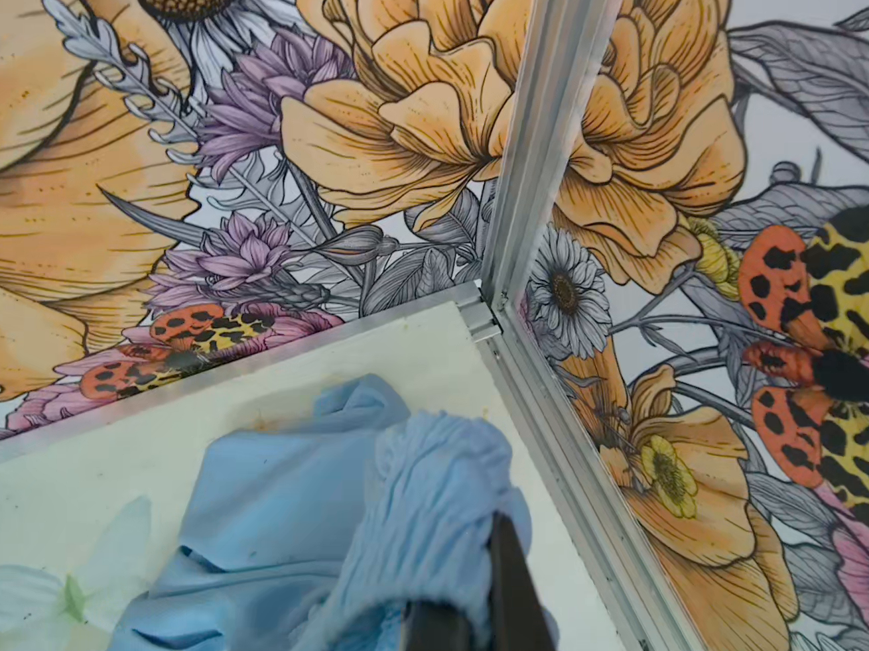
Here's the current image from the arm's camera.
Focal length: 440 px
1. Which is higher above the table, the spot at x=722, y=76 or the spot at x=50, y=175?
The spot at x=722, y=76 is higher.
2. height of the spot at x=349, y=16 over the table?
It's 26.6 centimetres up.
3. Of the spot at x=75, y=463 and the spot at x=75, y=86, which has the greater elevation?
The spot at x=75, y=86 is higher.
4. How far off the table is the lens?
It's 39.1 centimetres up.
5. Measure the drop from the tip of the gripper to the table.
I'd estimate 28.6 centimetres.
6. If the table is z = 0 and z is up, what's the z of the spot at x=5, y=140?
It's 22.7 centimetres up.
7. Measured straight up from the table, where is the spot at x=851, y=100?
It's 30.5 centimetres up.
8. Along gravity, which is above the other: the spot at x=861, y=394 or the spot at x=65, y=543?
The spot at x=861, y=394 is higher.
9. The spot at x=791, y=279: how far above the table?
It's 23.2 centimetres up.
